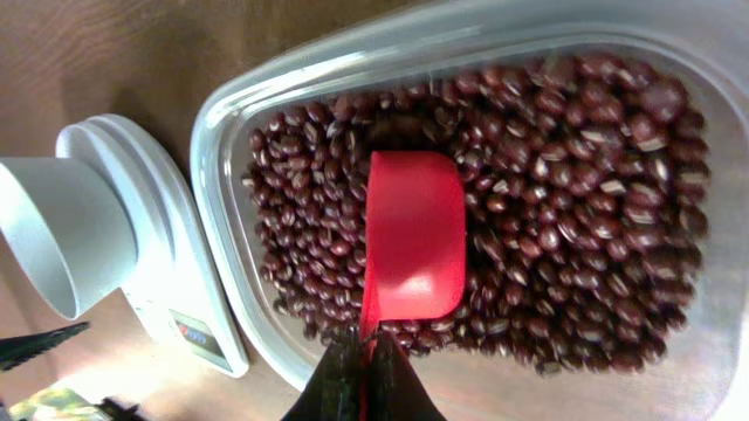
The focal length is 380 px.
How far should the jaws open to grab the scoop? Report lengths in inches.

1.1 in

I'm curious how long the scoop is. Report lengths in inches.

1.9 in

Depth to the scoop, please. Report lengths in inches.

3.9 in

